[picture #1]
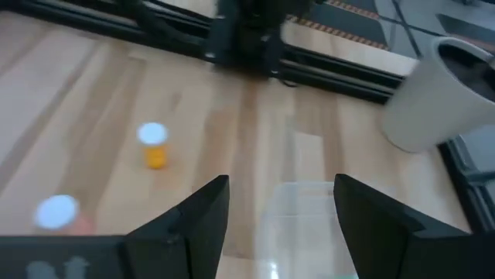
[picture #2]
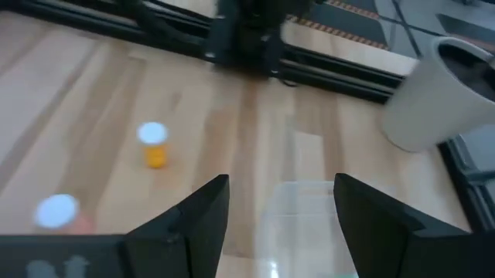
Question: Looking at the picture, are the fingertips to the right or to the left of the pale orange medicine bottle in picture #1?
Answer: Right.

